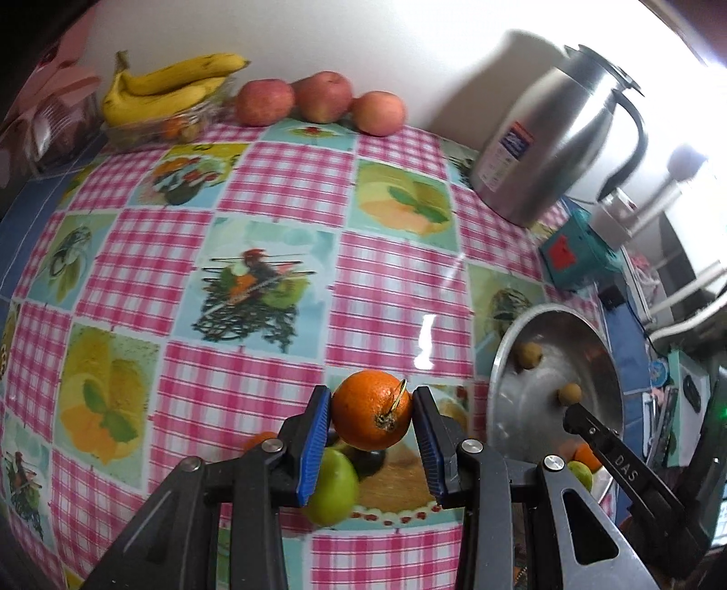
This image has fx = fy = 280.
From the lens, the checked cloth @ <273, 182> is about 23.8 cm away.
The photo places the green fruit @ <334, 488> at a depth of 13.2 cm.
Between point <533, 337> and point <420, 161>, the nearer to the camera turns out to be point <533, 337>.
